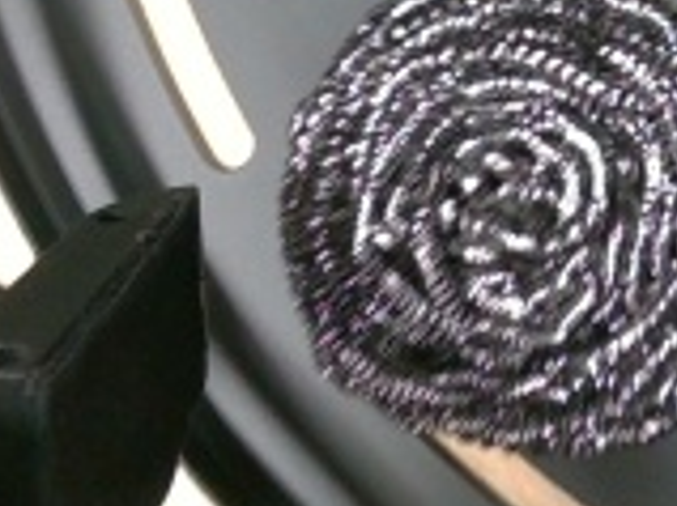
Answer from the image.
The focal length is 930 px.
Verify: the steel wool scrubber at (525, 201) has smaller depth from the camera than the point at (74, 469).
no
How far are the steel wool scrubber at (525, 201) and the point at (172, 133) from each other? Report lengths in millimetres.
roughly 65 mm
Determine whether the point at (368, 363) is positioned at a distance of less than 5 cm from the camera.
no
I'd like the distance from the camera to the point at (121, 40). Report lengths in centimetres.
roughly 14.6 cm
